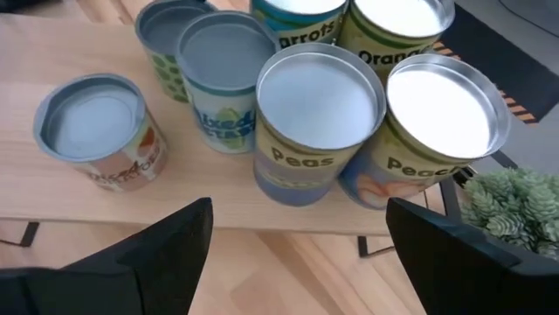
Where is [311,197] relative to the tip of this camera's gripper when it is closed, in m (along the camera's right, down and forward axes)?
(0.015, 0.009, 0.099)

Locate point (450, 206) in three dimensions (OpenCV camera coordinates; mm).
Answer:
(124, 34, 201)

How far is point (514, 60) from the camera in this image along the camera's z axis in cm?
174.8

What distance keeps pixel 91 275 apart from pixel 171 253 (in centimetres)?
2.7

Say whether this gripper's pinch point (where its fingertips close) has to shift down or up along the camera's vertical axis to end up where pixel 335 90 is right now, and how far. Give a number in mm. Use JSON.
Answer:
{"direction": "up", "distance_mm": 57}

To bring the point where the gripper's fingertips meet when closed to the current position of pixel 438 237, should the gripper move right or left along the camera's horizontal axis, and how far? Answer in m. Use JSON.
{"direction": "right", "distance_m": 0.035}

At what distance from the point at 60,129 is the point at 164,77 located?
0.271 feet

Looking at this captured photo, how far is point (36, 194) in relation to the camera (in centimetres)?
20.9

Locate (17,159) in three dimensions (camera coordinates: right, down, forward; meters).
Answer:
(-0.203, 0.000, 0.219)

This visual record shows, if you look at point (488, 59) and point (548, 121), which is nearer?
point (548, 121)

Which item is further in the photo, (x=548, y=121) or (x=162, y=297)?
(x=548, y=121)

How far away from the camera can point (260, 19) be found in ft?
0.602

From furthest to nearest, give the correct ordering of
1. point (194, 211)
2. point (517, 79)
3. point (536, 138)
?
point (517, 79) → point (536, 138) → point (194, 211)

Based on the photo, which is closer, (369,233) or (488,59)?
(369,233)

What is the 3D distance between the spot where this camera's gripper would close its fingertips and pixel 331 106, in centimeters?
6.9

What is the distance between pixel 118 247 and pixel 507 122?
191mm

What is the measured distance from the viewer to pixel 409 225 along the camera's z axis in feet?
0.301

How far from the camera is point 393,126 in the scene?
0.151m

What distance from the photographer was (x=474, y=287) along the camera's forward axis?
0.067 metres

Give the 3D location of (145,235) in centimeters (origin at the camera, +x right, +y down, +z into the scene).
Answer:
(-3.4, 2.0, 7.2)

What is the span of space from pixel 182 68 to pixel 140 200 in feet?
0.355

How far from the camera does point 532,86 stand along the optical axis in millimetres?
1674

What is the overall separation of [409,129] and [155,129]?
0.537 feet

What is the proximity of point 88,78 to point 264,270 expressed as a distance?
265 millimetres

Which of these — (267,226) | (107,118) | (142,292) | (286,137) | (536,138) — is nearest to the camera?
(142,292)

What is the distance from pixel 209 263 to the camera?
0.336 metres

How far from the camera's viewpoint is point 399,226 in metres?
0.098
